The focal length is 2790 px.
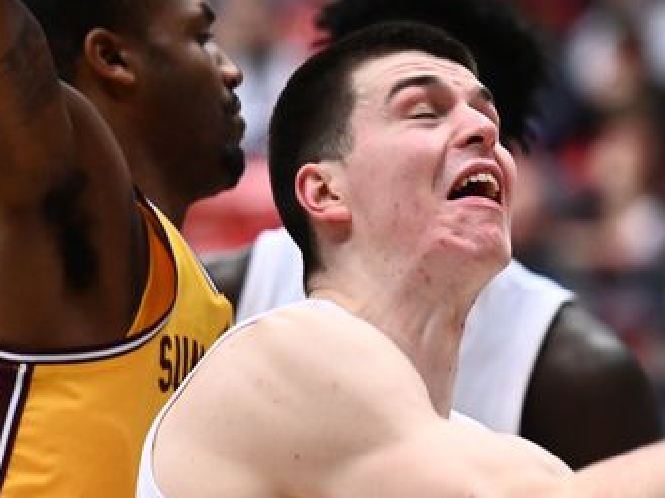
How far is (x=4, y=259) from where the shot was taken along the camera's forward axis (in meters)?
4.13

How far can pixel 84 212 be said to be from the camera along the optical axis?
4166mm

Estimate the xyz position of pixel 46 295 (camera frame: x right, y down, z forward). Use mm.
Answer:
(-425, 69, 4166)

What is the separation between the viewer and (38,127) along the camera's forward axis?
4083mm

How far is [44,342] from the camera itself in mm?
4193

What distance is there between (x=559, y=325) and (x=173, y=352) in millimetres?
1130

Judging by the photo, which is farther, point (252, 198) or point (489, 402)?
point (252, 198)

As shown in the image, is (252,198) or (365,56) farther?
(252,198)

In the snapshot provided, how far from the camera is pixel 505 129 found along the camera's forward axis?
5468 mm

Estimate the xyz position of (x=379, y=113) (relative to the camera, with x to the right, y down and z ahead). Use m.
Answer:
(0.07, -0.19, 3.93)

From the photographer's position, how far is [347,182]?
3.90m

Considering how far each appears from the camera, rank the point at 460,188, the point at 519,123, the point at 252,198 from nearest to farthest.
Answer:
the point at 460,188 < the point at 519,123 < the point at 252,198

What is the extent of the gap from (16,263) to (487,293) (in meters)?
1.38

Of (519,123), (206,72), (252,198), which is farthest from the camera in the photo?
(252,198)

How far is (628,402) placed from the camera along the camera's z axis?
16.9 feet

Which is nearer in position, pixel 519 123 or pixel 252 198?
pixel 519 123

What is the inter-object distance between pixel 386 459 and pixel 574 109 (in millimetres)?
10307

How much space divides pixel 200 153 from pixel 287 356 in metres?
1.14

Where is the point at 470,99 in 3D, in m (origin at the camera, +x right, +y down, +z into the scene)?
(0.19, -0.21, 3.95)

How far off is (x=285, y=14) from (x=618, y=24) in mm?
2527

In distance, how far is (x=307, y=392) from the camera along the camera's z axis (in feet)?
11.8

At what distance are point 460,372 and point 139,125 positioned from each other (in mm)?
855

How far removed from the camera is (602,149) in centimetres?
1262
